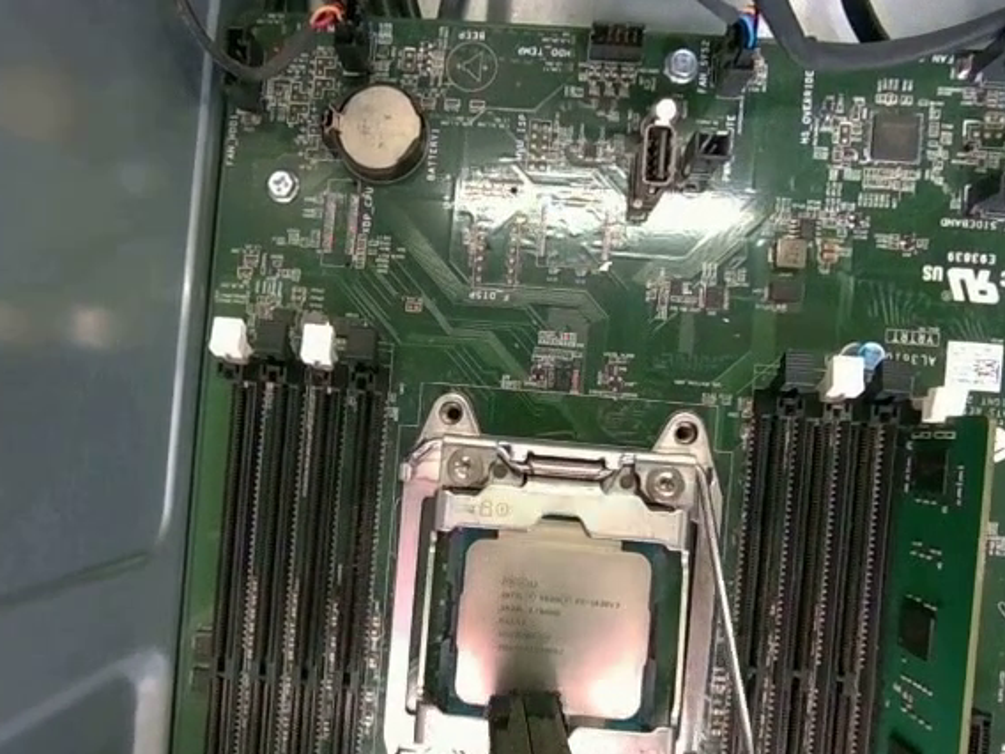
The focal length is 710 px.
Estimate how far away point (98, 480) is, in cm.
13.8
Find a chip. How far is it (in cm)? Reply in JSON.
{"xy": [896, 131], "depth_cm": 16.5}
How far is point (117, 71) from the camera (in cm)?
13.3
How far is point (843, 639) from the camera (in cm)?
16.2
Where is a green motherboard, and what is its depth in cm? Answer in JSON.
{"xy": [498, 275], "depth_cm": 17.0}
